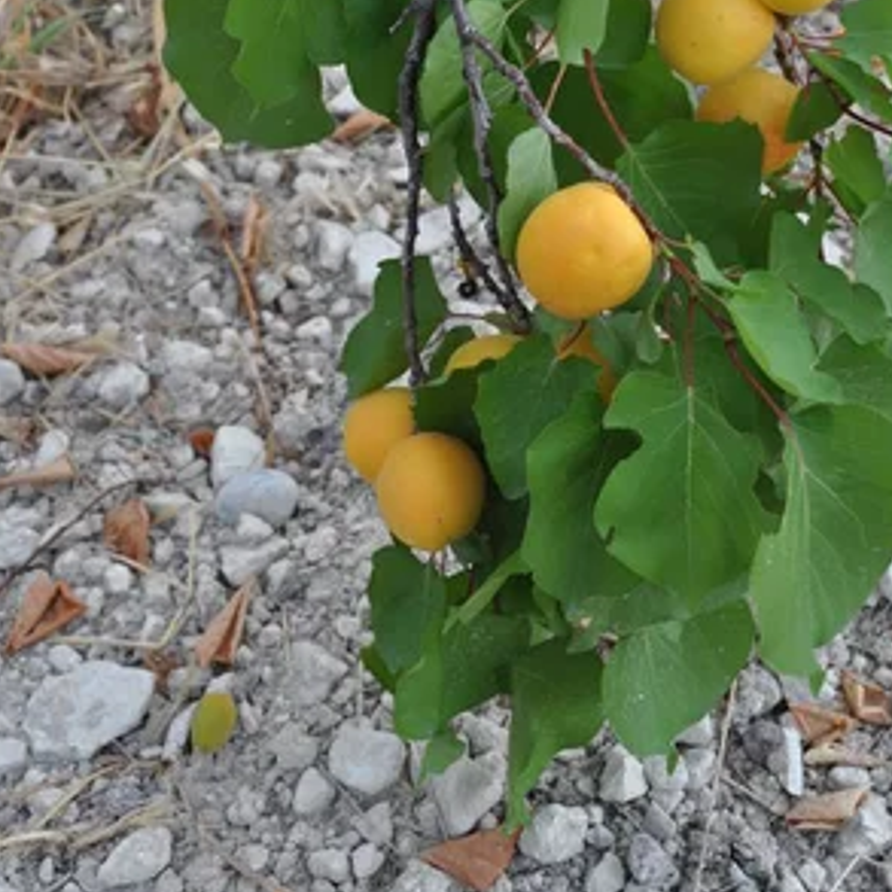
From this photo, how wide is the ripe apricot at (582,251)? 3.9 cm
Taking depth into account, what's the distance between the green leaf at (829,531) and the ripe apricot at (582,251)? 13.7 cm
